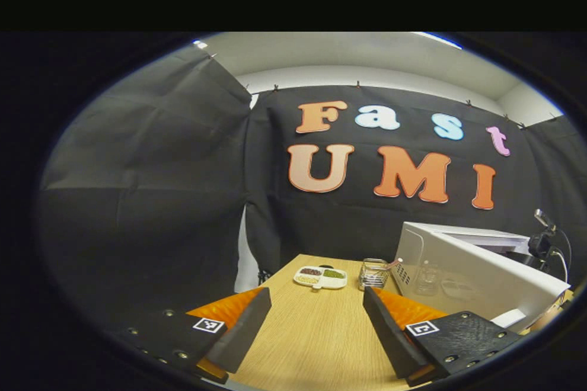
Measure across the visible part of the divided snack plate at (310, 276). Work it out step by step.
Physical size ≈ 17.7 cm
Edges: (294, 276), (347, 280)
Size in pixels = √((347 − 294)² + (280 − 276)²) = 53 px
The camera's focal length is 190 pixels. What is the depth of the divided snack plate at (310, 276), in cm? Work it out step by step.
Distance = focal length × physical size / size in pixels = 190 × 17.7 / 53 = 63.5 cm
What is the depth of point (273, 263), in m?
1.062
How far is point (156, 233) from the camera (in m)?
0.480
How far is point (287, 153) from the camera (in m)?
0.924
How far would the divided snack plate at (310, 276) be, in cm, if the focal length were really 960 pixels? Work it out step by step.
Distance = focal length × physical size / size in pixels = 960 × 17.7 / 53 = 320.6 cm
